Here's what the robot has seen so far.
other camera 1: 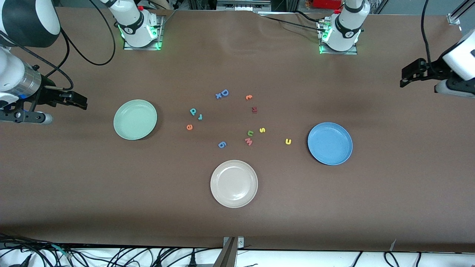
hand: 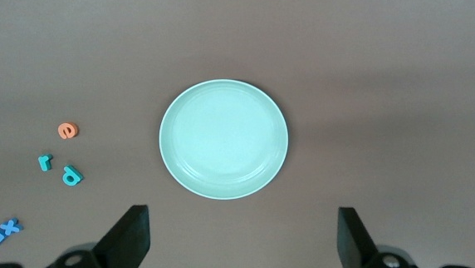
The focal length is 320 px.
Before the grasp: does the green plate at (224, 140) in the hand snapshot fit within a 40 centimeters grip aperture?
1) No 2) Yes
2)

